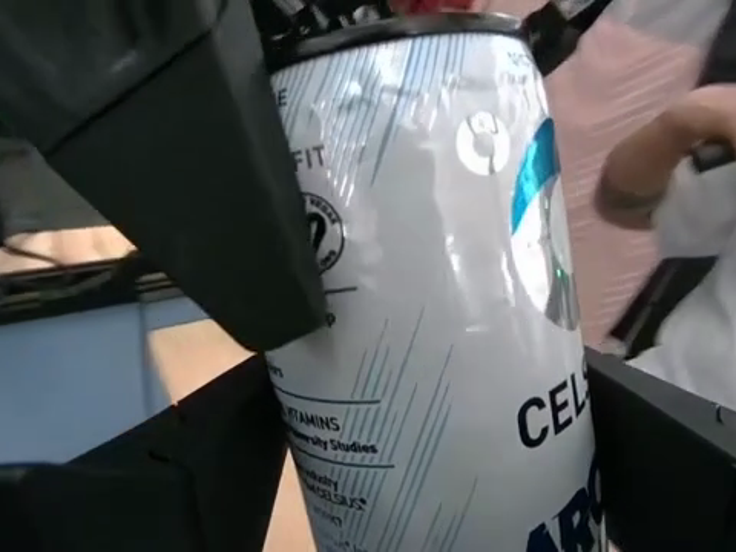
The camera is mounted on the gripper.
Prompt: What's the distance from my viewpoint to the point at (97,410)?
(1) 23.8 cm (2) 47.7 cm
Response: 2

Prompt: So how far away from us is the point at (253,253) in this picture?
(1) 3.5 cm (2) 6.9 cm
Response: 2

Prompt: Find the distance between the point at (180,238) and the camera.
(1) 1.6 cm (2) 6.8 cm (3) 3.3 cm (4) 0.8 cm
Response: 2

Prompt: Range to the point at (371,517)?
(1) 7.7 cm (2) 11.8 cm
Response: 1

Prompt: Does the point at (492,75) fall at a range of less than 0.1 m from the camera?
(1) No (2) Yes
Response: 2

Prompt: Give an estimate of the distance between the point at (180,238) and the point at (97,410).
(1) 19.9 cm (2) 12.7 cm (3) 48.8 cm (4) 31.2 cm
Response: 3

